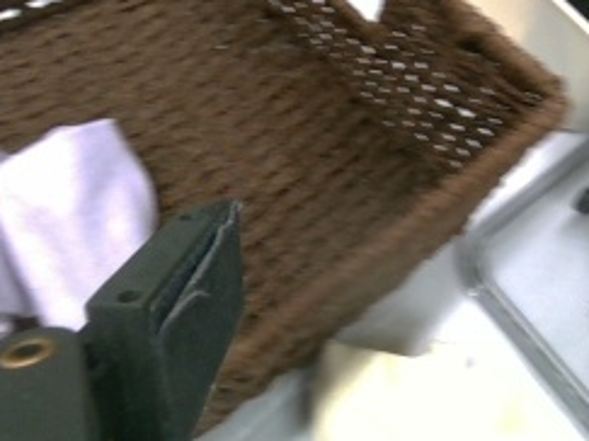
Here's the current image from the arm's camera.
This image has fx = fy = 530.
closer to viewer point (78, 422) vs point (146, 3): point (78, 422)
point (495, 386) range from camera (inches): 10
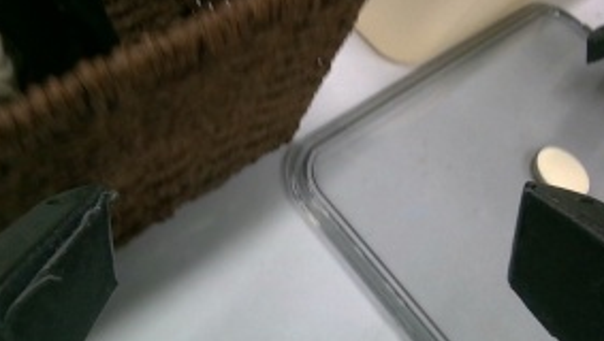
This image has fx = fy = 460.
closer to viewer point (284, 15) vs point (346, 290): point (284, 15)
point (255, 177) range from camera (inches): 9
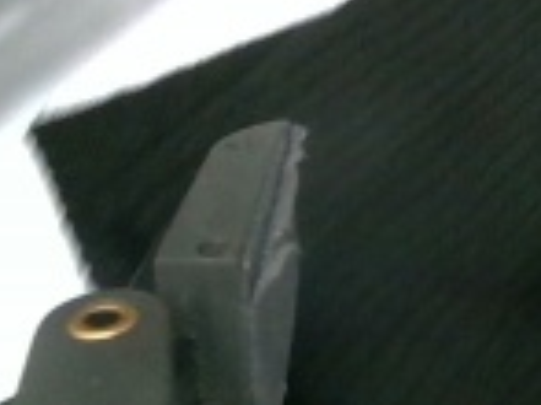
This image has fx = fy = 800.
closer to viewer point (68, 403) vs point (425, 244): point (68, 403)
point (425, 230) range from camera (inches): 4
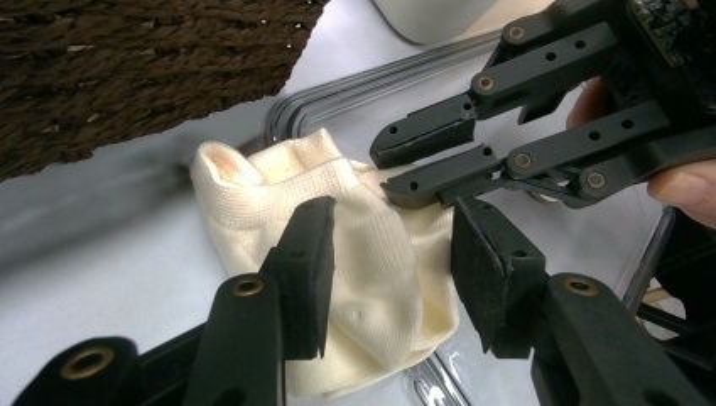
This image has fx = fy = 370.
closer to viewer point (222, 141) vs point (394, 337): point (394, 337)
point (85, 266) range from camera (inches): 4
